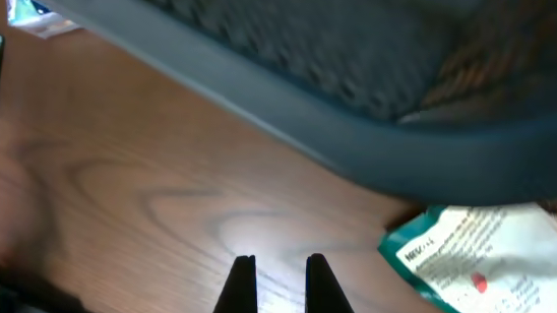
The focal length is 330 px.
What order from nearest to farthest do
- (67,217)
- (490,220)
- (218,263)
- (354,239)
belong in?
(490,220) → (354,239) → (218,263) → (67,217)

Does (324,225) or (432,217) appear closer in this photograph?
(432,217)

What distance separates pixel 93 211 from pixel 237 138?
216 mm

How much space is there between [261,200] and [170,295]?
164mm

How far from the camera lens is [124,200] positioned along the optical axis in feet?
1.359

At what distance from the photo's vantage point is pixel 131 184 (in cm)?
41.2

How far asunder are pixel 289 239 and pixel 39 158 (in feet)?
1.164

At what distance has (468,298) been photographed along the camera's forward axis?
10.08 inches

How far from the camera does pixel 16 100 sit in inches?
18.04

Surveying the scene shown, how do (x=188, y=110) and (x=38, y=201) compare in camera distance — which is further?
(x=38, y=201)

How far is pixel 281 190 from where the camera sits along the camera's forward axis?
0.368 m

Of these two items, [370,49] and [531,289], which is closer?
[531,289]

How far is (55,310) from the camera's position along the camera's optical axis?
41.9cm

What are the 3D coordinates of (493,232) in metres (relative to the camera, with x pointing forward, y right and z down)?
(0.272, 0.182, 0.064)

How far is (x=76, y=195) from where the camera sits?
0.431 metres

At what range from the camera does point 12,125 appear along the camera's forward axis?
1.505 ft

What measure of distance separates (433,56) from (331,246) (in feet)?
0.696

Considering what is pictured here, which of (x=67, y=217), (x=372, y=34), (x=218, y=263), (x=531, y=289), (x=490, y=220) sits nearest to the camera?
(x=531, y=289)

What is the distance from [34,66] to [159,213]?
0.891ft

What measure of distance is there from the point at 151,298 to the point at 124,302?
4.0 cm

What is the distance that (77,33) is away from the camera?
1.434ft

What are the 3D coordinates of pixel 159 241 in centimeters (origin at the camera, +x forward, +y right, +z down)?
(40.2, -14.5, 10.3)

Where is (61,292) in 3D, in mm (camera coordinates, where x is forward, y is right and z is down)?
(434, -285, 179)
